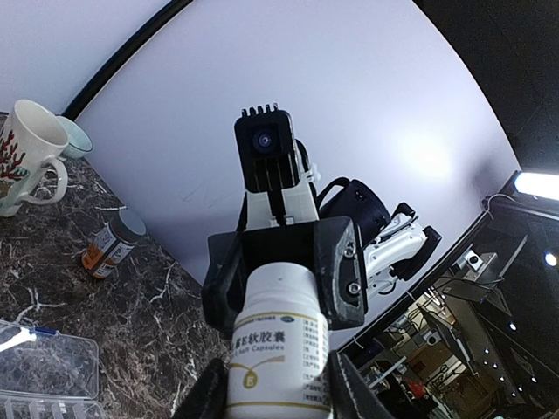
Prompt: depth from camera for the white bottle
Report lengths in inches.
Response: 3.2

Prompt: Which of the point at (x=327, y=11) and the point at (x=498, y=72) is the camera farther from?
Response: point at (x=498, y=72)

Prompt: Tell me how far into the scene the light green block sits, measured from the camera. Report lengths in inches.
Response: not in frame

